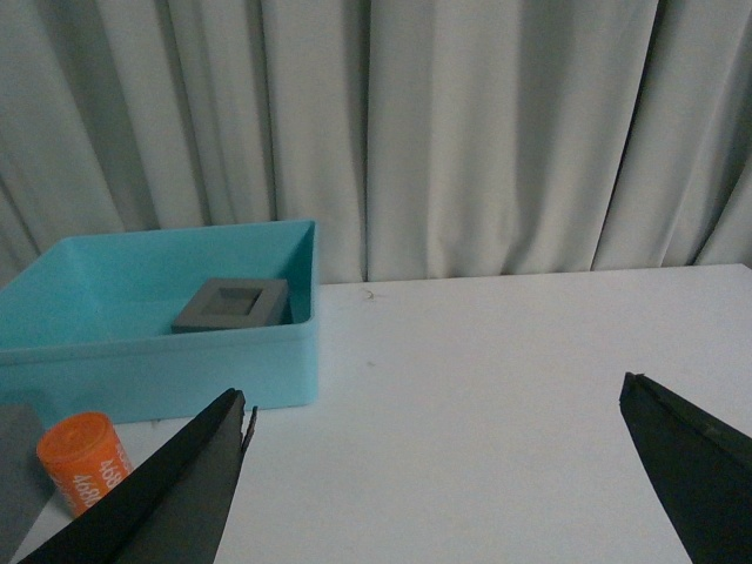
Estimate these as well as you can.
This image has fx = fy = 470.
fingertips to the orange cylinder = 30.8 cm.
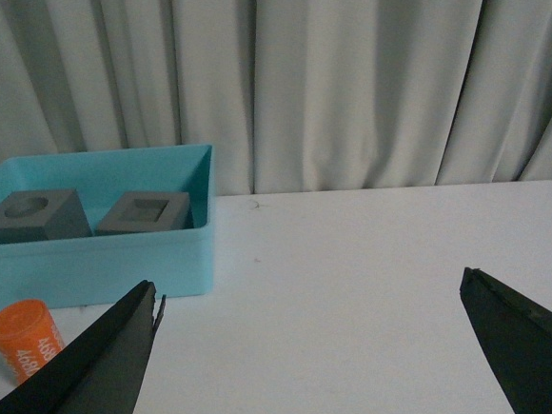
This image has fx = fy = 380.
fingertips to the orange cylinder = 30.7 cm.
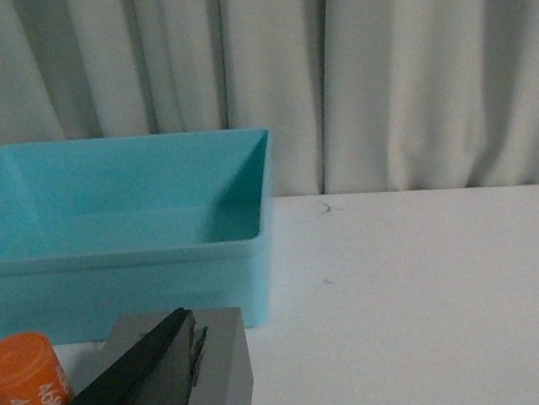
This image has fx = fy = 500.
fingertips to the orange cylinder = 30.9 cm.
